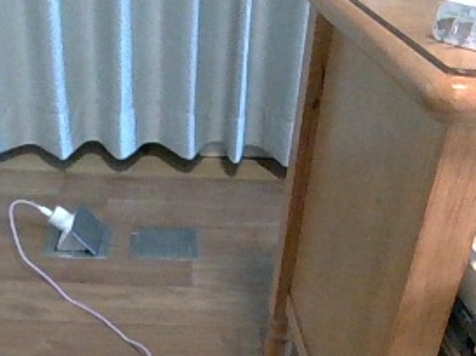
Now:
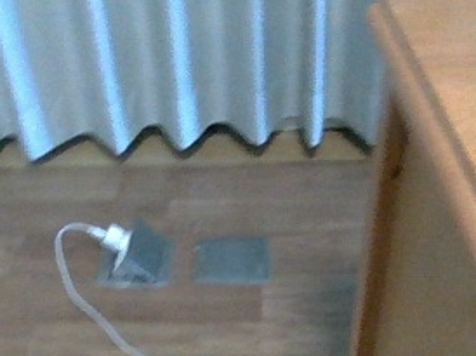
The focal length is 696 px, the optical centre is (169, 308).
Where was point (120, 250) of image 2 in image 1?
[65, 228]
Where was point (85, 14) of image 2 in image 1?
[43, 28]
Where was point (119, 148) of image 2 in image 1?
[62, 155]
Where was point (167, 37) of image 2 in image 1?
[113, 57]
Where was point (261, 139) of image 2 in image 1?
[190, 155]
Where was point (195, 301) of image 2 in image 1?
[132, 270]
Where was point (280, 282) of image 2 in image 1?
[207, 260]
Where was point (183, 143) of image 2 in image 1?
[121, 154]
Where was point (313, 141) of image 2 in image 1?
[235, 158]
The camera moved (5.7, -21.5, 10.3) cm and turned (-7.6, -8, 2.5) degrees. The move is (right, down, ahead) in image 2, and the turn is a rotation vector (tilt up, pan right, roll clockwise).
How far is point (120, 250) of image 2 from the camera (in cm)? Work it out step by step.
Same point in image 1: (65, 228)
Lens distortion: small
Corrected for the turn = (65, 228) rotated by (7.6, 8, -2.5) degrees = (156, 136)
Parallax in y = 136 - 250 = -114 px
Pixels from centre = 136 - 308 = -172 px
Depth = (focal length * move down - pixels from centre * move ahead) / parallax = (696 * (-21.5) - (-172) * 10.3) / (-114) = (-14964 - (-1771.6)) / (-114) = -13192.4 / (-114) = 115.7 cm
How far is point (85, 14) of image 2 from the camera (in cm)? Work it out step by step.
Same point in image 1: (43, 28)
Lens distortion: small
Corrected for the turn = (43, 28) rotated by (7.6, 8, -2.5) degrees = (122, -76)
Parallax in y = -76 - 14 = -90 px
Pixels from centre = -76 - 308 = -384 px
Depth = (focal length * move down - pixels from centre * move ahead) / parallax = (696 * (-21.5) - (-384) * 10.3) / (-90) = (-14964 - (-3955.2)) / (-90) = -11008.8 / (-90) = 122.3 cm
